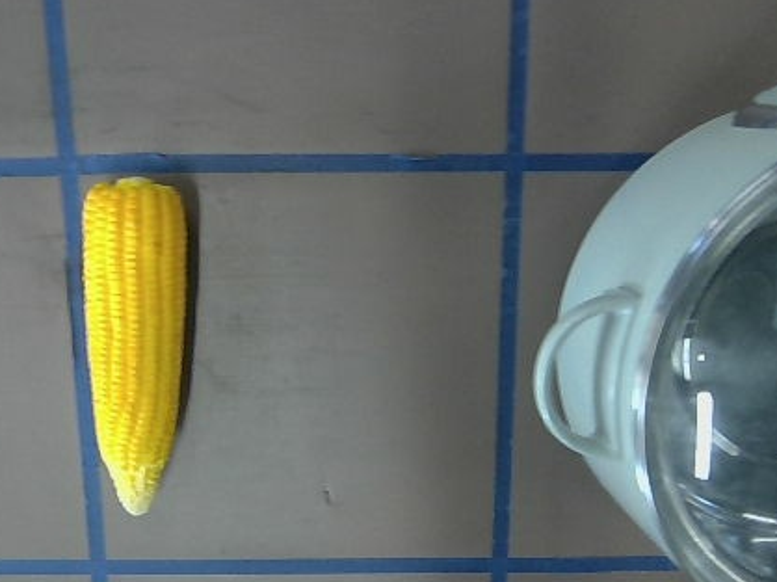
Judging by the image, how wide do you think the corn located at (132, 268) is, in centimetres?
about 4.8 cm
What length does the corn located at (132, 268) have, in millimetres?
about 185 mm
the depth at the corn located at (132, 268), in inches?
about 17.0 in
